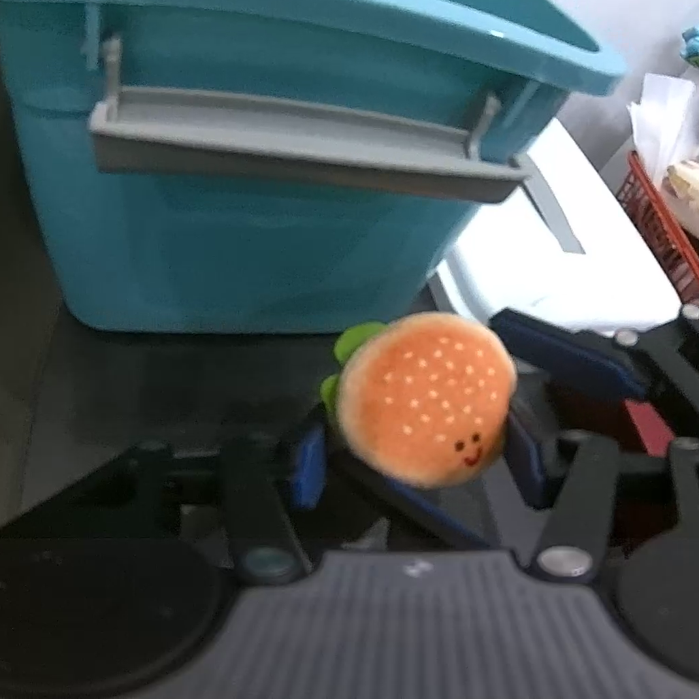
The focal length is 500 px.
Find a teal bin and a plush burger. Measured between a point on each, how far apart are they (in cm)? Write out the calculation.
Teal bin: at (259, 121), depth ~ 9.1 cm
Plush burger: at (427, 398), depth ~ 10.8 cm
Gap in the image plane ~ 6.6 cm
Depth gap = 10.8 - 9.1 = 1.7 cm
Straight-line distance = sqrt(gap in the image plane**2 + depth gap**2) = sqrt(6.6**2 + 1.7**2) = 6.8 cm
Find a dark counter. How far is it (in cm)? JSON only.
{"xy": [116, 359], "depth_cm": 15.5}
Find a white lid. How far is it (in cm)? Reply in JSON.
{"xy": [565, 250], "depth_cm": 27.3}
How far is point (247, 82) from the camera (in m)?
0.094
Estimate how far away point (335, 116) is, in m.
0.101
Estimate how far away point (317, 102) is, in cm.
10.2
